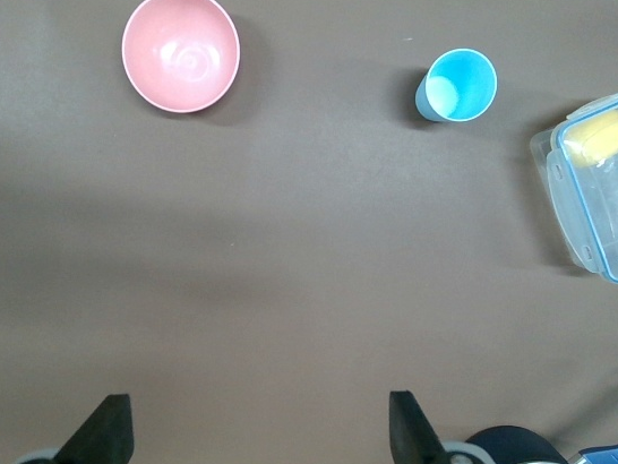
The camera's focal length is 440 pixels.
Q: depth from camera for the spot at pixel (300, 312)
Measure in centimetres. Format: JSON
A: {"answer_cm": 59.3}
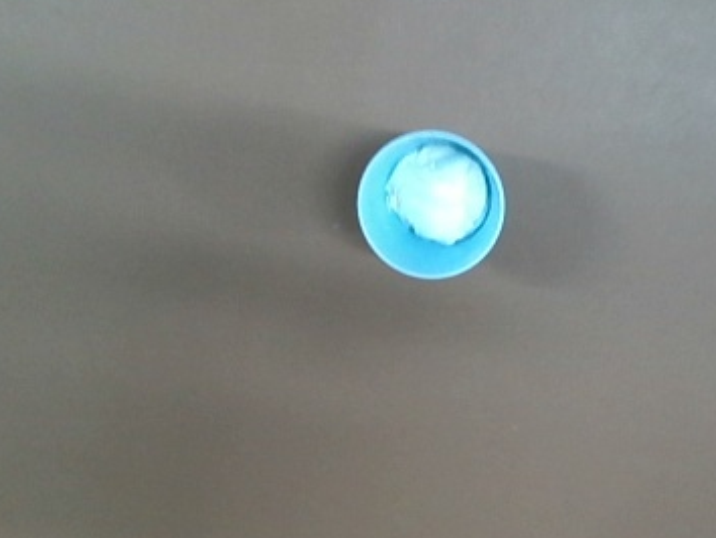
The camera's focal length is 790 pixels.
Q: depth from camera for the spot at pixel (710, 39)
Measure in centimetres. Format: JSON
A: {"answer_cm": 43.6}
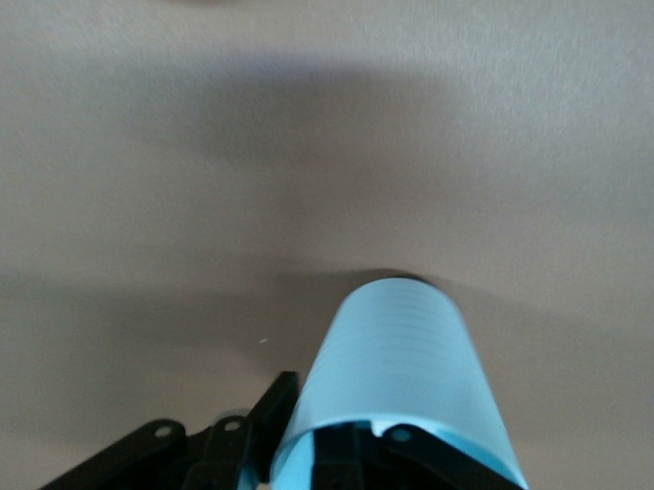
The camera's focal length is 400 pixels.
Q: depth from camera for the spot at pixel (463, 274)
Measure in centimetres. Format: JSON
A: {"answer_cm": 17.8}
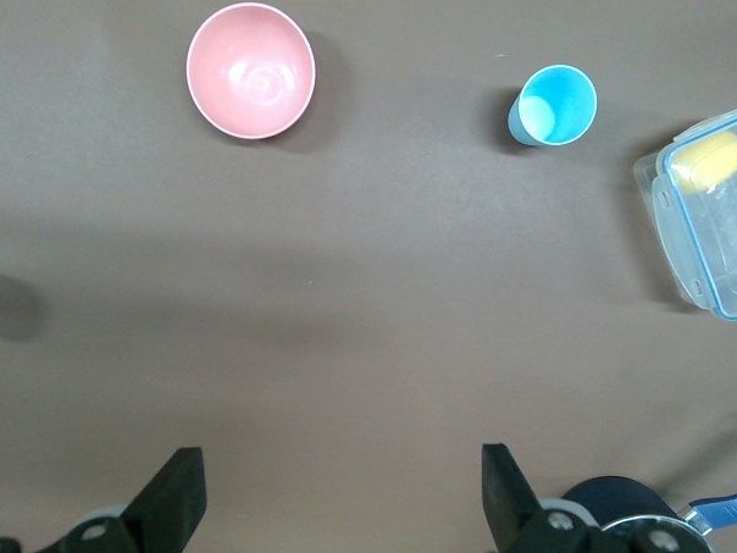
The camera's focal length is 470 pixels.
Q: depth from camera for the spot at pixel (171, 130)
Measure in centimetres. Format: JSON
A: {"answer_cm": 55.5}
